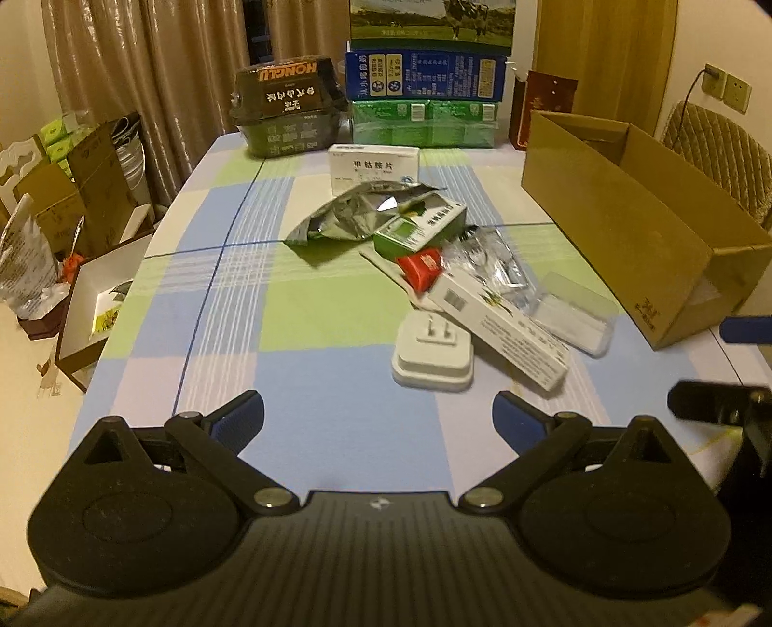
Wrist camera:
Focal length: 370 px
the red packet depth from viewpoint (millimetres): 341
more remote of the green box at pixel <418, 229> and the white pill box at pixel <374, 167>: white pill box
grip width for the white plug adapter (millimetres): 61
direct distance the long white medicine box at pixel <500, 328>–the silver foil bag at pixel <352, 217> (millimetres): 203
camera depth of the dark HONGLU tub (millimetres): 504
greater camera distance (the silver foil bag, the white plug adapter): silver foil bag
